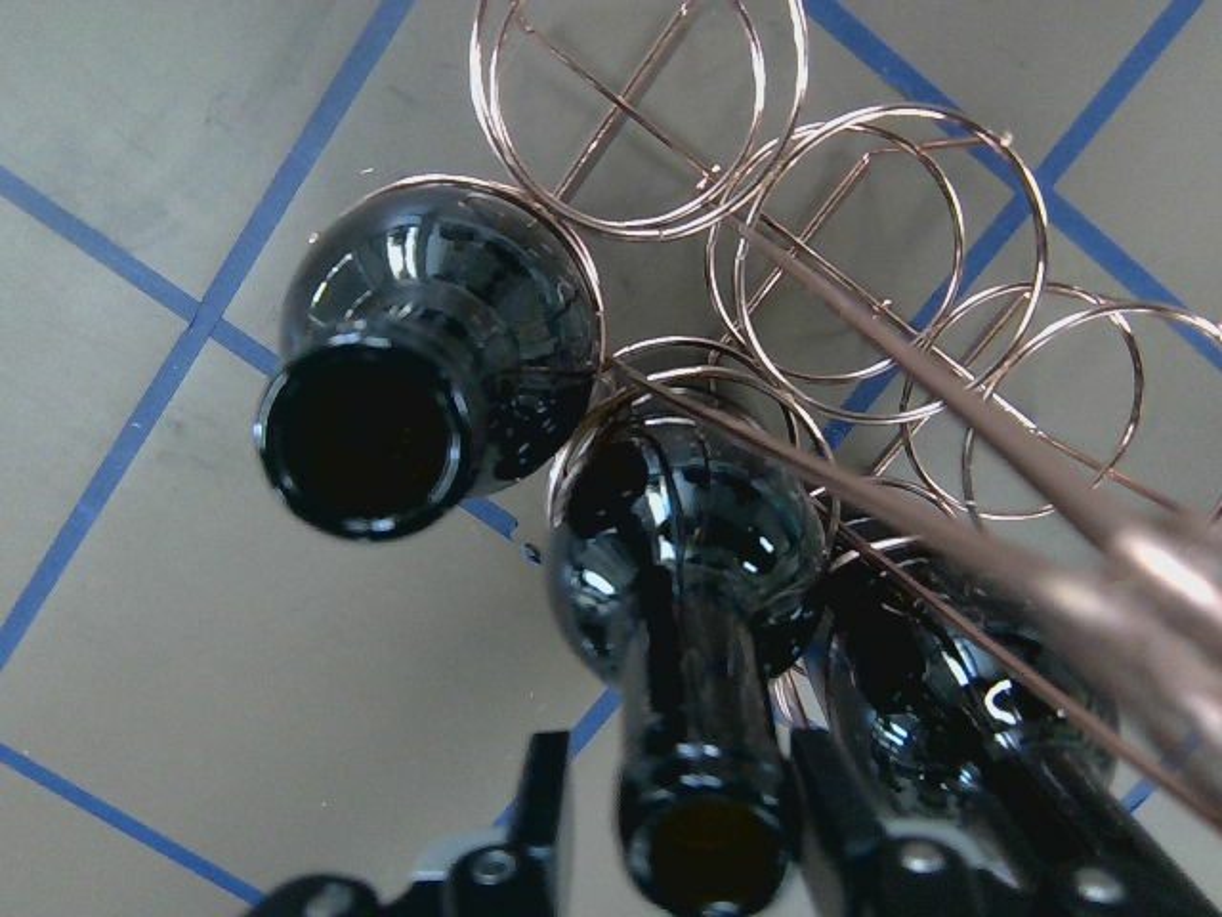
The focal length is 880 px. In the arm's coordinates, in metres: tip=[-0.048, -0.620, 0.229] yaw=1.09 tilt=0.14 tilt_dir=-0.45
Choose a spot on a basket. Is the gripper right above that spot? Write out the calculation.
Basket: pixel (631, 113)
Going straight down, the gripper lands at: (681, 784)
Error right in the picture ≈ -0.002 m
Error up in the picture ≈ 0.145 m
Picture right, in the arm's axes = (cos(yaw), sin(yaw)) = (cos(1.09), sin(1.09)) = (0.462, 0.887)
Picture up, in the arm's axes = (-sin(yaw), cos(yaw)) = (-0.887, 0.462)
Move = error right · picture right + error up · picture up = -0.002 · (0.462, 0.887) + 0.145 · (-0.887, 0.462) = (-0.130, 0.065) m
Target = tip + move = (-0.048, -0.620) + (-0.130, 0.065) = (-0.178, -0.555) m
Distance to move = √((-0.130)² + 0.065²) = 0.145 m
Lined up (within 0.02 m)? 0.145 ≥ 0.02, so no
